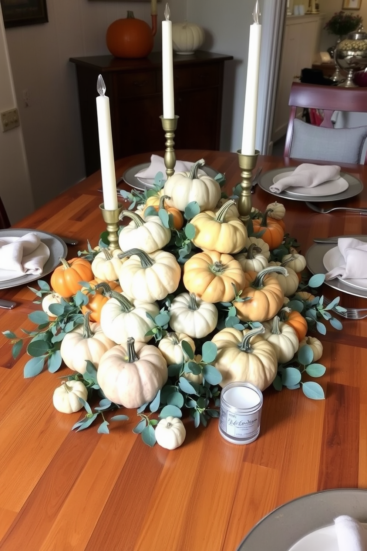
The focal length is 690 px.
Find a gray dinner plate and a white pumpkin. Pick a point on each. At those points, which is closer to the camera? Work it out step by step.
Gray dinner plate: at (315, 198), depth ≈ 183.6 cm
White pumpkin: at (132, 373), depth ≈ 108.8 cm
Compare the depths: 108.8 < 183.6
Closer to the camera: white pumpkin
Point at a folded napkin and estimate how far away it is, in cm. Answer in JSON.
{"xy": [307, 177], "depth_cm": 188.6}
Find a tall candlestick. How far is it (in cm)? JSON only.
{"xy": [105, 147], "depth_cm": 125.2}
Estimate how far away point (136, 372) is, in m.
1.09
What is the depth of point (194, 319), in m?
1.16
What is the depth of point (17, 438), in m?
1.11
